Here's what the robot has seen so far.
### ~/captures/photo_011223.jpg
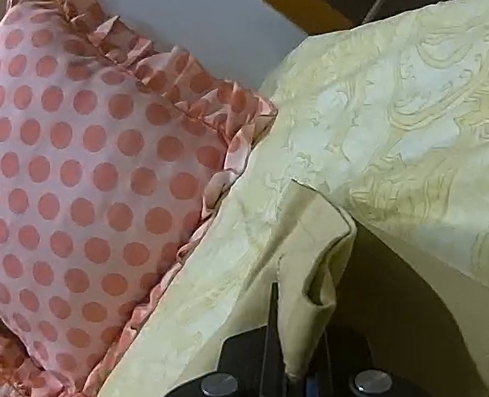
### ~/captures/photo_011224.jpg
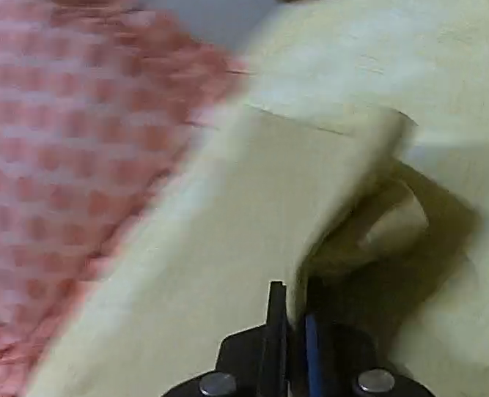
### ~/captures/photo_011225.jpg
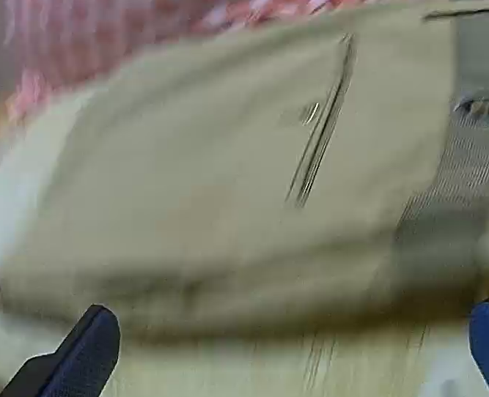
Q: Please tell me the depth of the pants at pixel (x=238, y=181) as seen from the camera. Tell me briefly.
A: Somewhere near 23.3 centimeters.
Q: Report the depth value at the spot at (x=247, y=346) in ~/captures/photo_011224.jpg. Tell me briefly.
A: About 9.7 centimeters.
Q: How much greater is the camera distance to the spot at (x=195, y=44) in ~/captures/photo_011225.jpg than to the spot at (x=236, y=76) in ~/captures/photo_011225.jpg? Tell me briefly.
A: The spot at (x=195, y=44) in ~/captures/photo_011225.jpg is farther by 5.2 centimeters.
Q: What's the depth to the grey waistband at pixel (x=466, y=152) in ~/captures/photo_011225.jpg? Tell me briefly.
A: It's roughly 17.8 centimeters from the lens.
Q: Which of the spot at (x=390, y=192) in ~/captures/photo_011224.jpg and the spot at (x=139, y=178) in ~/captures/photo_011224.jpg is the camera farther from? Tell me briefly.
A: It would be the spot at (x=139, y=178) in ~/captures/photo_011224.jpg.
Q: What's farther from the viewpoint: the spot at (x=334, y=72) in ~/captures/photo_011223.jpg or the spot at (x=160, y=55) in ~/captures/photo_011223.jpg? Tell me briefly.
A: The spot at (x=160, y=55) in ~/captures/photo_011223.jpg is farther.
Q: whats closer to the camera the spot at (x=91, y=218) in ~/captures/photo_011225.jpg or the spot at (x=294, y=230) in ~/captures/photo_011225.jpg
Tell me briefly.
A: The spot at (x=294, y=230) in ~/captures/photo_011225.jpg.
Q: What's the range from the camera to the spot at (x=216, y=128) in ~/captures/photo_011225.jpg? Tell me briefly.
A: I'd say 27.4 centimeters.
